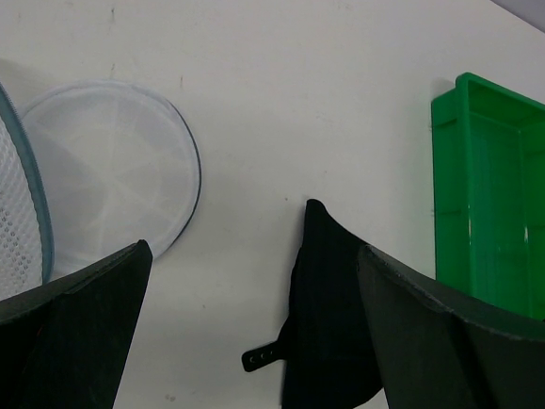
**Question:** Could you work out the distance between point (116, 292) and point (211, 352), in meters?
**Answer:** As the crow flies, point (116, 292) to point (211, 352) is 0.256 meters.

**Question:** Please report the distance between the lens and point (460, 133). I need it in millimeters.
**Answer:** The depth of point (460, 133) is 481 millimeters.

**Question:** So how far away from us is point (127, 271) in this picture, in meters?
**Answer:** The range from the camera to point (127, 271) is 0.126 meters.

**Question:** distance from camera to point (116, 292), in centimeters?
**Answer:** From the viewpoint of this photo, point (116, 292) is 11.7 centimeters away.

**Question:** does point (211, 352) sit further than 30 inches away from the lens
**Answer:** No

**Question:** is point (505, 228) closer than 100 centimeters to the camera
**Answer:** Yes

